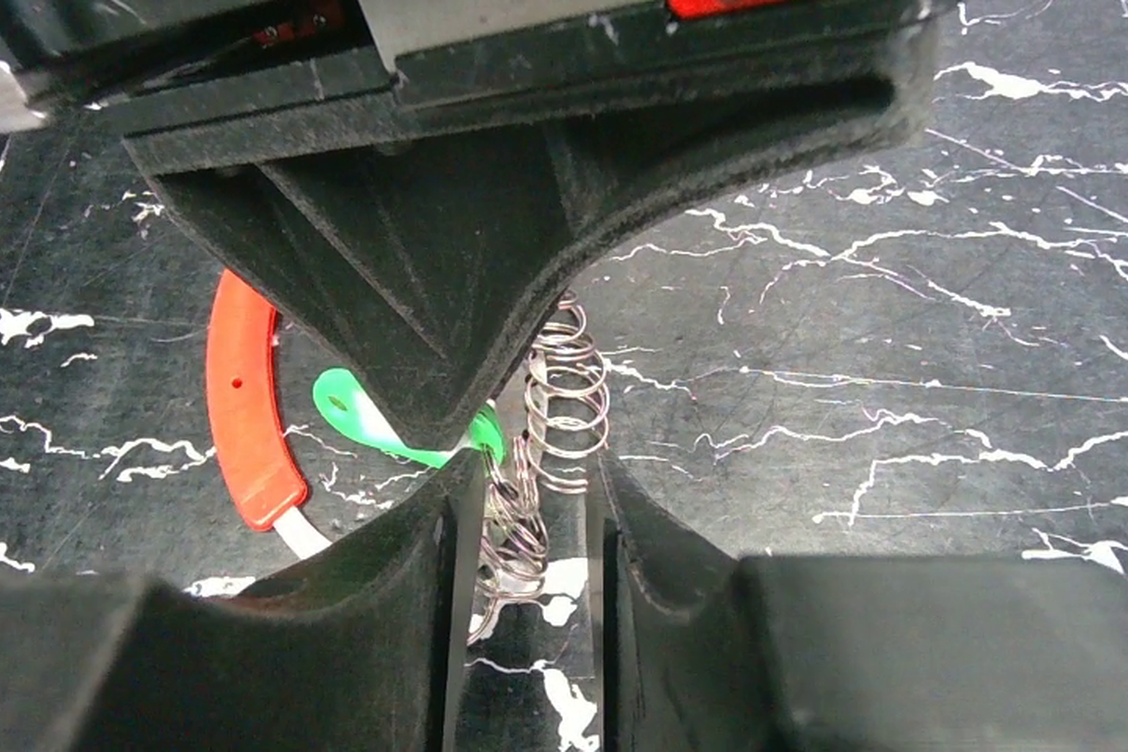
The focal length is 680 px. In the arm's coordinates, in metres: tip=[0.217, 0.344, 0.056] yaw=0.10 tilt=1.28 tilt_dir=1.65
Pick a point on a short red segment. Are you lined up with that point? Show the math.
Short red segment: at (243, 400)
Where the gripper would land if it went straight down: (527, 504)
Error right in the image ≈ -0.079 m
Error up in the image ≈ 0.029 m
Image right, in the arm's axes = (cos(yaw), sin(yaw)) = (cos(0.10), sin(0.10)) = (0.995, 0.100)
Image up, in the arm's axes = (-sin(yaw), cos(yaw)) = (-0.100, 0.995)
Move = error right × image right + error up × image up = -0.079 × (0.995, 0.100) + 0.029 × (-0.100, 0.995) = (-0.082, 0.021) m
Goal = tip + move = (0.217, 0.344) + (-0.082, 0.021) = (0.135, 0.365) m
Distance to move = √((-0.082)² + 0.021²) = 0.085 m
Lined up (within 0.02 m)? 0.085 ≥ 0.02, so no
